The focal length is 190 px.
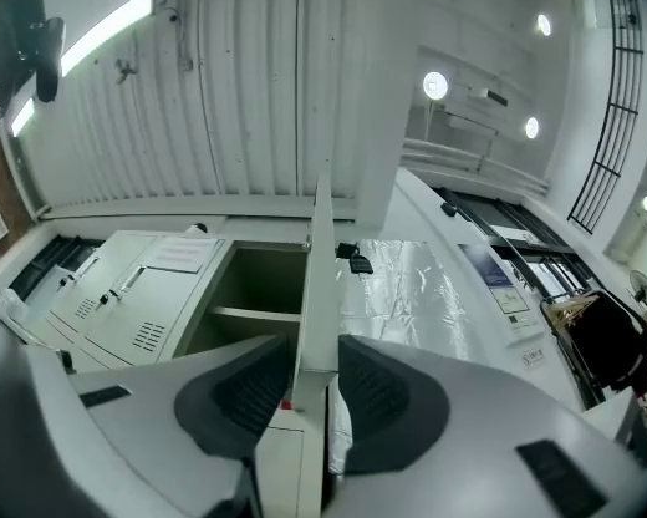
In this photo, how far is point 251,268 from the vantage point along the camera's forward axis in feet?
2.06

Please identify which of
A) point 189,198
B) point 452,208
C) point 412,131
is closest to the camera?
point 189,198

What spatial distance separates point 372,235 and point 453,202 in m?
2.68

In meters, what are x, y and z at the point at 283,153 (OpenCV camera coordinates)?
(-0.324, -0.862, 1.383)

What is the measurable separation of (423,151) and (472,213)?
1.58 meters

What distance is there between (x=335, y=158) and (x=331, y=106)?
412 millimetres

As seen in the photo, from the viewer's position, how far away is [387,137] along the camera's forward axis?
1.08 meters

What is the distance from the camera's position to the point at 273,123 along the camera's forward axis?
1.22 meters

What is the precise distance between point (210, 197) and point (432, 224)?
215.9cm

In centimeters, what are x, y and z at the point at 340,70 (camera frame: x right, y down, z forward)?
(15.0, -131.7, 96.4)

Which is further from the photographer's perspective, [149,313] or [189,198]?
[189,198]

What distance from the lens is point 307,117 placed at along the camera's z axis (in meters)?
1.20

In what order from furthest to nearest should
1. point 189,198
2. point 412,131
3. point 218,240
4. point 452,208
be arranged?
point 412,131 > point 452,208 > point 189,198 > point 218,240

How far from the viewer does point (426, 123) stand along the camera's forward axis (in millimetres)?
3146

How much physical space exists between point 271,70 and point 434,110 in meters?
3.80

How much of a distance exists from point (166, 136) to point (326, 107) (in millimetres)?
1450

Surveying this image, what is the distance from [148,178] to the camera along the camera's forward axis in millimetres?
1403

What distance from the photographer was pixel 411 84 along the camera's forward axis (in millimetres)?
837

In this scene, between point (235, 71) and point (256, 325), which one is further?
point (235, 71)

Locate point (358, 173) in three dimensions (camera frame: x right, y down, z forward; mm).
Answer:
(304, -702, 1466)

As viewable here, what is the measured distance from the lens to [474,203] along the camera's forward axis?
342.0 cm

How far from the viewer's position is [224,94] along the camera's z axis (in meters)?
1.01
